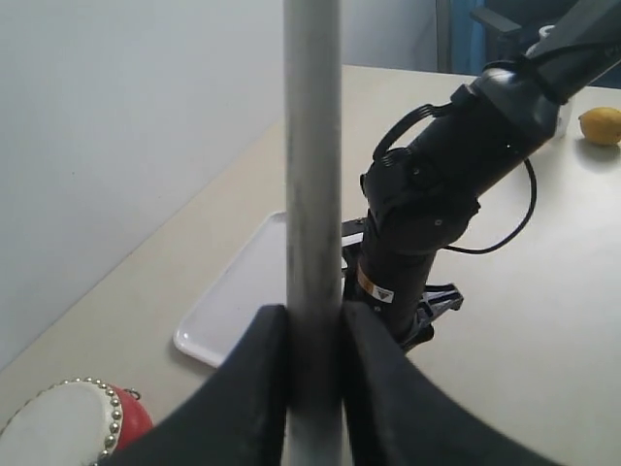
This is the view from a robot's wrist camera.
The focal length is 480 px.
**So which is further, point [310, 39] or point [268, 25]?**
point [268, 25]

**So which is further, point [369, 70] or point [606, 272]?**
point [369, 70]

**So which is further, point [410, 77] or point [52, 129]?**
point [410, 77]

